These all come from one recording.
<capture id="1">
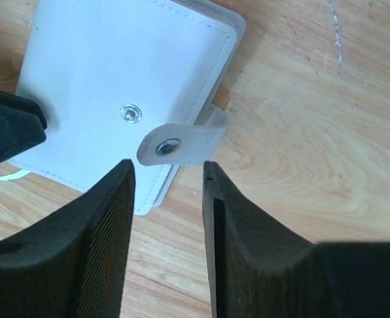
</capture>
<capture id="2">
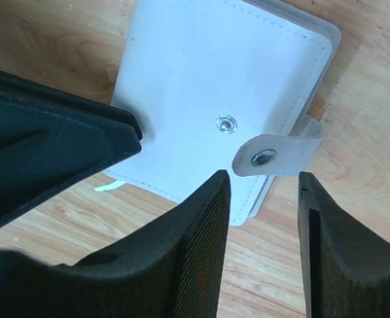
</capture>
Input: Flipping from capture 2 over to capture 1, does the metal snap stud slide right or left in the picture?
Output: left
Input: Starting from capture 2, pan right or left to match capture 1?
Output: right
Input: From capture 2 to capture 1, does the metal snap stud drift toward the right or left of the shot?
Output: left
